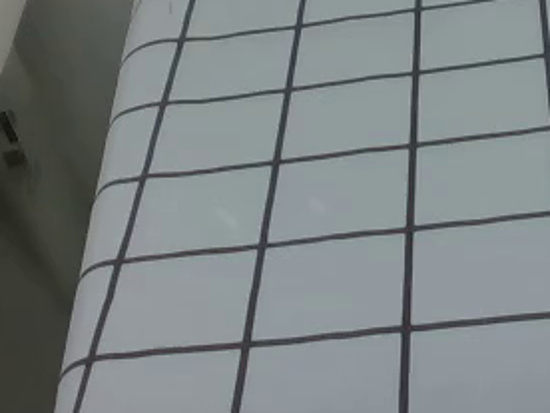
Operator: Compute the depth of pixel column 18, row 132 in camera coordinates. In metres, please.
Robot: 0.716
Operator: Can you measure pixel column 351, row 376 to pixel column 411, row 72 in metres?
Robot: 0.138
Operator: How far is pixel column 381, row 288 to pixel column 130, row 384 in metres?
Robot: 0.082
